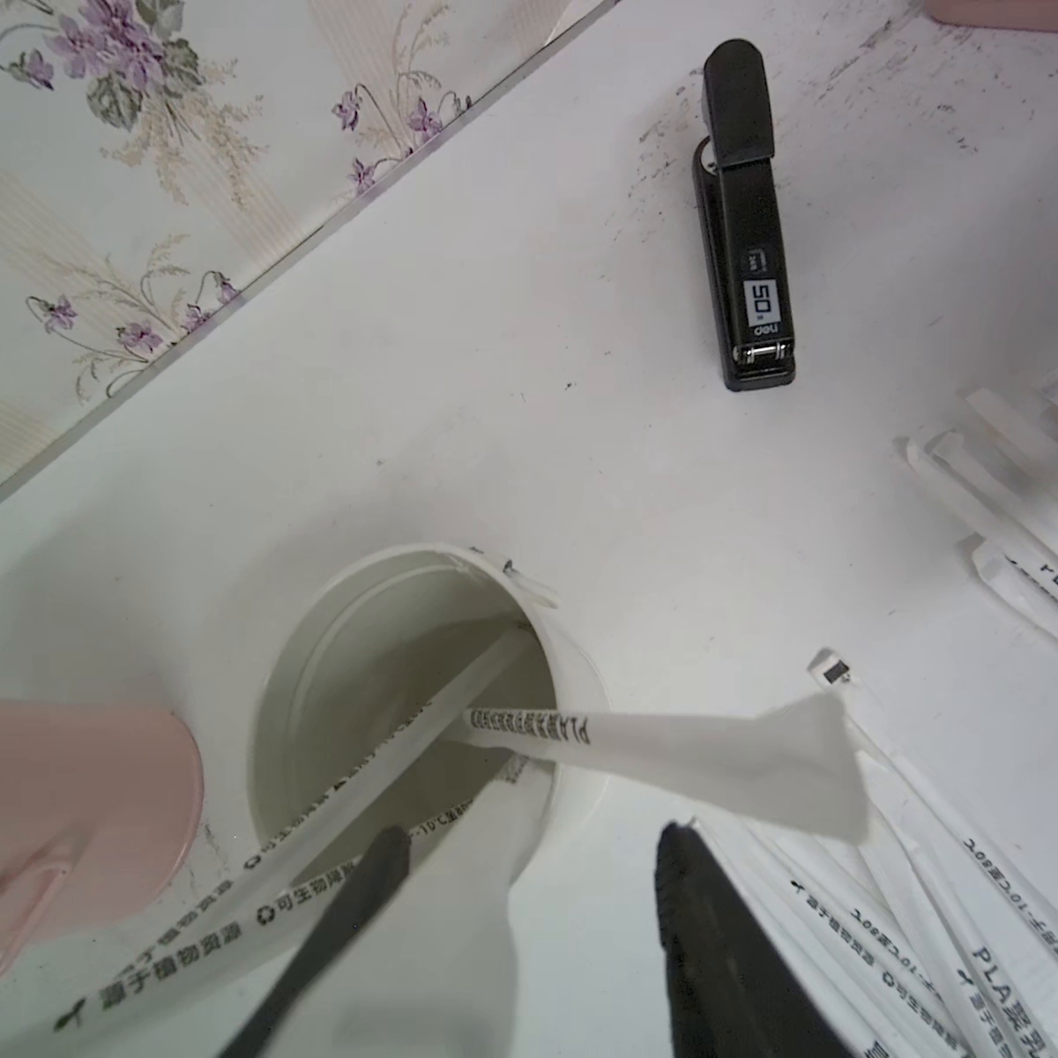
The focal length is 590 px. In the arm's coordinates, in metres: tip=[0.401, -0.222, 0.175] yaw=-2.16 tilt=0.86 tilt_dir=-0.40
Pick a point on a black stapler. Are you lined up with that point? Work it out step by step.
Black stapler: pixel (736, 189)
Where the gripper would land, going straight down: (632, 802)
Error right in the picture: about 0.066 m
Error up in the picture: about 0.243 m
Picture right, in the arm's axes = (cos(yaw), sin(yaw)) = (cos(-2.16), sin(-2.16)) = (-0.556, -0.831)
Picture up, in the arm's axes = (-sin(yaw), cos(yaw)) = (0.831, -0.556)
Move = error right * picture right + error up * picture up = 0.066 * (-0.556, -0.831) + 0.243 * (0.831, -0.556) = (0.165, -0.190) m
Goal = tip + move = (0.401, -0.222) + (0.165, -0.190) = (0.566, -0.412) m
Distance to move = sqrt(0.165^2 + (-0.190)^2) = 0.252 m
Lined up (within 0.02 m)? 0.252 >= 0.02, so no
